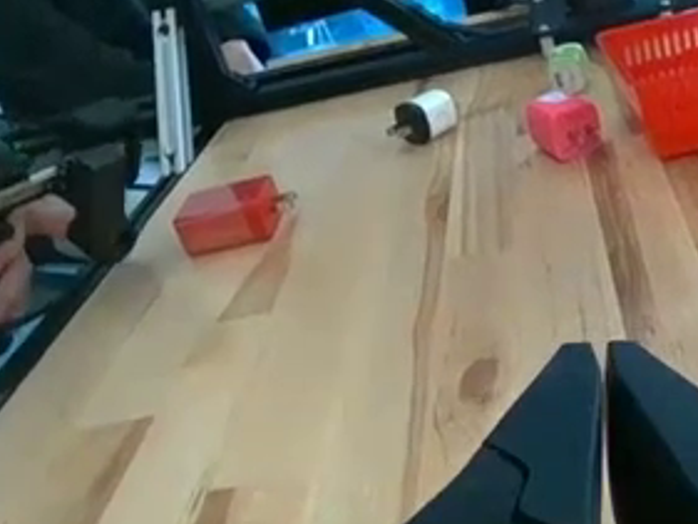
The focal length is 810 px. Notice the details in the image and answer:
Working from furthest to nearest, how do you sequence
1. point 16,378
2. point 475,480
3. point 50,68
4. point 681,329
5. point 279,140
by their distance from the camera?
point 50,68
point 279,140
point 16,378
point 681,329
point 475,480

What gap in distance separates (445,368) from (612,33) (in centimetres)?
28.8

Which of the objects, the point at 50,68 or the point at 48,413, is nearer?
the point at 48,413

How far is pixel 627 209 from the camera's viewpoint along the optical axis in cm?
42.6

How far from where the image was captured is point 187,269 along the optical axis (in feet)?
1.754

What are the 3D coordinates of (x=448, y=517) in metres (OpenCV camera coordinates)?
(0.008, 0.019, 0.061)

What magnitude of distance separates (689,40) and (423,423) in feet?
1.129

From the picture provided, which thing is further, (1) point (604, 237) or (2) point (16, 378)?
(2) point (16, 378)

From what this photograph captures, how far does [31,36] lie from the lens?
1446mm

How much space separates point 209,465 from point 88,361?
0.467 feet

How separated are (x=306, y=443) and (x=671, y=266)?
18.6 cm

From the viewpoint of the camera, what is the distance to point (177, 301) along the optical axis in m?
0.501

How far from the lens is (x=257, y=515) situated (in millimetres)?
322

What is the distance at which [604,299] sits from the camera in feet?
1.195

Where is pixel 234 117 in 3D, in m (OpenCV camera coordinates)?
(-0.101, -0.135, 0.792)

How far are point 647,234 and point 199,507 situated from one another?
0.799 ft

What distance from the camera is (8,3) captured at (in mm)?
1438

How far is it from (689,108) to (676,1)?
11.21 inches

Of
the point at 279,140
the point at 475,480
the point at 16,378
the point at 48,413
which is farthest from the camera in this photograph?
the point at 279,140

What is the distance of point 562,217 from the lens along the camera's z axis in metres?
0.440

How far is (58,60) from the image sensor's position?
4.765ft

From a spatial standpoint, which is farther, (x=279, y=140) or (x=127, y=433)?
(x=279, y=140)

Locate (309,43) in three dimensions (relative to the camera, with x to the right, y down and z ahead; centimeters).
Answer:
(-4.6, -28.5, 107.5)
